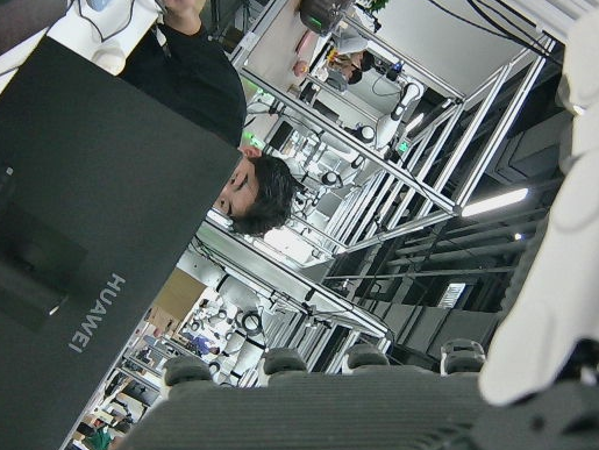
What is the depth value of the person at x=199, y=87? Approximately 1.388 meters
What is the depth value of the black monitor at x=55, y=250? Approximately 0.692 meters
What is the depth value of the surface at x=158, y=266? Approximately 0.686 meters
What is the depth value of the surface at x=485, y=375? Approximately 0.122 meters
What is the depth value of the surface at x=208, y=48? Approximately 1.348 meters
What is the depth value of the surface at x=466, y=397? Approximately 0.135 meters
